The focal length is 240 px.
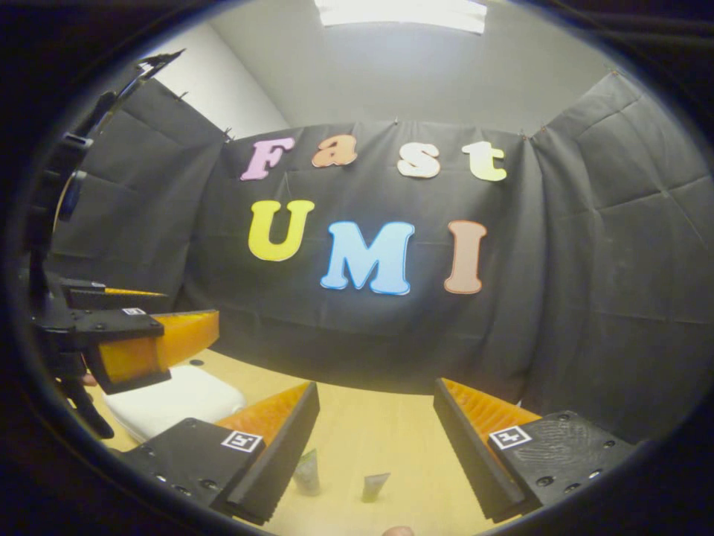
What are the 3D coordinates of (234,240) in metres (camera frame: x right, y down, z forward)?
(-0.575, -0.150, 0.993)

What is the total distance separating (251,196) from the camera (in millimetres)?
1021

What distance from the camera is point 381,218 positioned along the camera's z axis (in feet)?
2.815

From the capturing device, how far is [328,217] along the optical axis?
2.982ft

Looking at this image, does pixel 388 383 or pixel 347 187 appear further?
pixel 347 187

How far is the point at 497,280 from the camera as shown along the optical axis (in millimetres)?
737

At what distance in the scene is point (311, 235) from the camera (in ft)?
2.995

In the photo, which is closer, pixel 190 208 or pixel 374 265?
pixel 374 265

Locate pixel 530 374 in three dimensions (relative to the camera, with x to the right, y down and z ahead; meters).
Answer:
(0.629, 0.446, 0.604)

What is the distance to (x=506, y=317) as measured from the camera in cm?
69.5

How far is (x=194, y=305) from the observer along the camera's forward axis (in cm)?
97.7

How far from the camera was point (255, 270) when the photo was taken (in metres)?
0.942

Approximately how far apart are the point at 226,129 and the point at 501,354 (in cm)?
233.1

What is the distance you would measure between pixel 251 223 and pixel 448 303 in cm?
90.9

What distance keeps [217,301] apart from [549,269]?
4.624ft

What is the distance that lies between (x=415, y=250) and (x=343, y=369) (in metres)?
0.558

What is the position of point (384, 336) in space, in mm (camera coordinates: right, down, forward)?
(95, 269, 787)

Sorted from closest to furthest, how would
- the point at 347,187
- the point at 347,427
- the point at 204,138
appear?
1. the point at 347,427
2. the point at 347,187
3. the point at 204,138

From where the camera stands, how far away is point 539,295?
2.192ft

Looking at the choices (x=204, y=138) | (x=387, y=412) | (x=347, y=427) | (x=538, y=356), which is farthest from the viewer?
(x=204, y=138)

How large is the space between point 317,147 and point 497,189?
0.839m

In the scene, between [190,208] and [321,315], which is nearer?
[321,315]

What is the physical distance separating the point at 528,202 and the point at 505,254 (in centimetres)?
28.6
